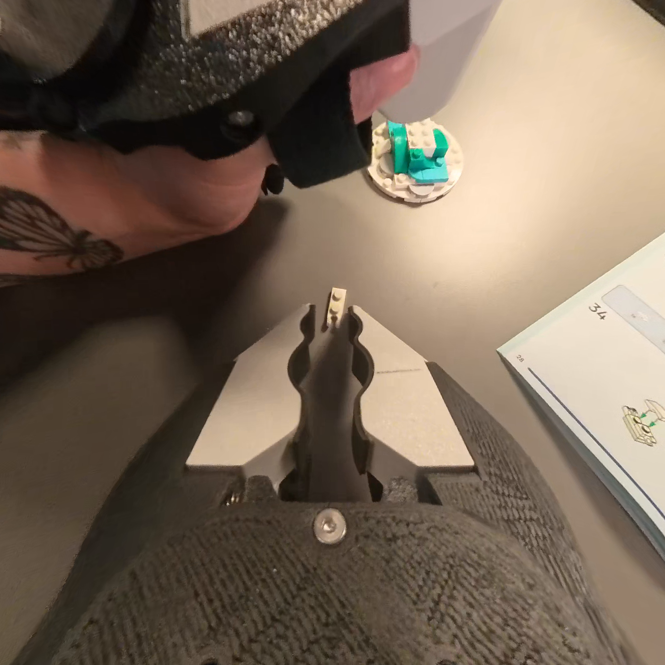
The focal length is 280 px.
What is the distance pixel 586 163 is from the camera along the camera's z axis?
18.5 centimetres

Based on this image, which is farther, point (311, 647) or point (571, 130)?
point (571, 130)

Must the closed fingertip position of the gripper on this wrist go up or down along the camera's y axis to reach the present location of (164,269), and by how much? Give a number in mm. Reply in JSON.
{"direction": "up", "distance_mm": 23}

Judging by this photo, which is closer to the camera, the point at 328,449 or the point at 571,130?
the point at 328,449

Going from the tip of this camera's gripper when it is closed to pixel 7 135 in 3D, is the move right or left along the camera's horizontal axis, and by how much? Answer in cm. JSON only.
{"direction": "left", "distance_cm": 12.4}

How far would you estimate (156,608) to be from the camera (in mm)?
41

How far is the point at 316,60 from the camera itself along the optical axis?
2.06 inches

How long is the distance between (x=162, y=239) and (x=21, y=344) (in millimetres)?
97

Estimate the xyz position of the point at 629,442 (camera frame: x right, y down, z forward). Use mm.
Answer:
(142, 53, 134)

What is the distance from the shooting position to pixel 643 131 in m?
0.19

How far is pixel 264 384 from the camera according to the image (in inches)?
3.41

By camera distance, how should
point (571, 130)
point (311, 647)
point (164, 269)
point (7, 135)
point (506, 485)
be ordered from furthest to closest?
point (571, 130) → point (164, 269) → point (7, 135) → point (506, 485) → point (311, 647)

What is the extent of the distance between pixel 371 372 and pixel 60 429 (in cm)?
15.8

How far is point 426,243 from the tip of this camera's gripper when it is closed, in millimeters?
71

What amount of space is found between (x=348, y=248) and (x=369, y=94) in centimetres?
9.7

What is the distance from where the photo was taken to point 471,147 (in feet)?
0.61

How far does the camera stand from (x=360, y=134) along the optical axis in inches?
3.43

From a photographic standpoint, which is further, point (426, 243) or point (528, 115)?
point (528, 115)

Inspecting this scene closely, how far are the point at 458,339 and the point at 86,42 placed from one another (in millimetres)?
166

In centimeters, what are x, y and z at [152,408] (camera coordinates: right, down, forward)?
(-9.1, 3.9, 14.1)

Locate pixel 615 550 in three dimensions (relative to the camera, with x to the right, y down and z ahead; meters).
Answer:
(0.131, 0.101, 0.129)

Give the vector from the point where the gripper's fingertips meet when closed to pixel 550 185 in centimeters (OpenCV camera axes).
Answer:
(14.1, -8.2, 2.7)

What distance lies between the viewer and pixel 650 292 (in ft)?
0.52

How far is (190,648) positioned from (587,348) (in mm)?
196

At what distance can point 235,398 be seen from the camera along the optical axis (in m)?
0.08

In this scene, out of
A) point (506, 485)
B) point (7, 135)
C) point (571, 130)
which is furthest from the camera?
point (571, 130)

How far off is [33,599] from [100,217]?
0.546ft
